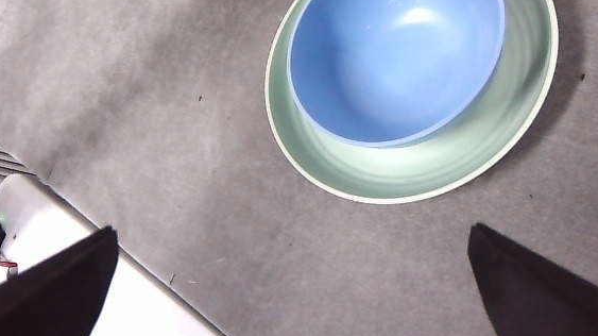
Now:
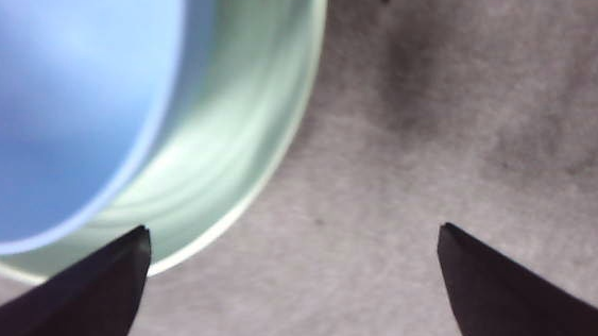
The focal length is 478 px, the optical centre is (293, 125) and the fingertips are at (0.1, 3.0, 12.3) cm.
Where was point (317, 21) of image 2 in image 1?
[546, 86]
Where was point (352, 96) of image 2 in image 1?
[558, 126]
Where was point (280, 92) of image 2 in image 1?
[510, 124]
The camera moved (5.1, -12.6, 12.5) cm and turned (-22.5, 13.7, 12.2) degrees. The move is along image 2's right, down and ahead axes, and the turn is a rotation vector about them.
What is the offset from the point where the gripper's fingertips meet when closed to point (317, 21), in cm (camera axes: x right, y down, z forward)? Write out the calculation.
Same point in image 1: (546, 86)
Lens distortion: small
Without the rotation = (546, 86) rotated by (22.5, -13.7, -12.2) degrees = (402, -151)
Parallax in y = -151 − 21 = -172 px
Pixels from centre = -151 − 125 = -276 px
Depth = (focal length × move down − pixels from centre × move ahead) / parallax = (478 × (-12.6) − (-276) × 12.5) / (-172) = (-6022.8 − (-3450)) / (-172) = -2572.8 / (-172) = 15.0 cm
Right of the camera = (x − centre x) × depth / focal length = (317 − 293) × 15.0 / 478 = 0.8 cm
Down from the camera = (y − centre y) × depth / focal length = (21 − 125) × 15.0 / 478 = -3.3 cm
Offset = (right, down, depth) − fingertips = (0.8, -3.3, 15.0) − (0.1, 3.0, 12.3) = (0.7, -6.3, 2.7) cm
Would the fingertips close on that exact spot? no
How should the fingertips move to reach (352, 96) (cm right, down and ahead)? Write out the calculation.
Same point in image 1: (558, 126)
Lens distortion: small
Without the rotation = (558, 126) rotated by (22.5, -13.7, -12.2) degrees = (416, -108)
Parallax in y = -108 − 96 = -204 px
Pixels from centre = -108 − 125 = -233 px
Depth = (focal length × move down − pixels from centre × move ahead) / parallax = (478 × (-12.6) − (-233) × 12.5) / (-204) = (-6022.8 − (-2912.5)) / (-204) = -3110.3 / (-204) = 15.2 cm
Right of the camera = (x − centre x) × depth / focal length = (352 − 293) × 15.2 / 478 = 1.9 cm
Down from the camera = (y − centre y) × depth / focal length = (96 − 125) × 15.2 / 478 = -0.9 cm
Offset = (right, down, depth) − fingertips = (1.9, -0.9, 15.2) − (0.1, 3.0, 12.3) = (1.8, -3.9, 2.9) cm
Would the fingertips close on that exact spot? no
